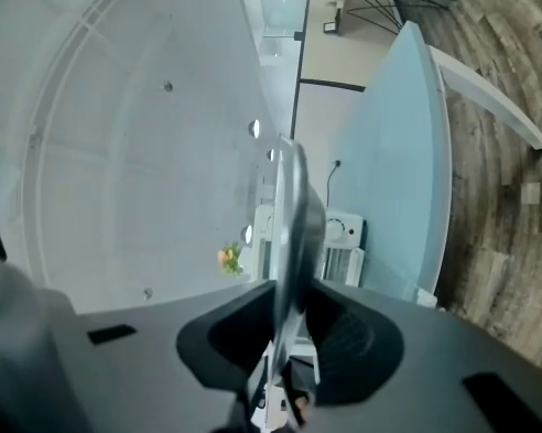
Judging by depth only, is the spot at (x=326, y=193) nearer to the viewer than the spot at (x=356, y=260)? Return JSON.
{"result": false}
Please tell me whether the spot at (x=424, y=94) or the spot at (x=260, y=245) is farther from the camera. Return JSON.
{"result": "spot at (x=260, y=245)"}
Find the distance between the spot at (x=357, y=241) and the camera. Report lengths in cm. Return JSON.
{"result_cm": 35.0}
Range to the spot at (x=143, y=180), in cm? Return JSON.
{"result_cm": 248.5}
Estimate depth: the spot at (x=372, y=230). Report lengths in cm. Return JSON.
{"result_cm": 33.6}
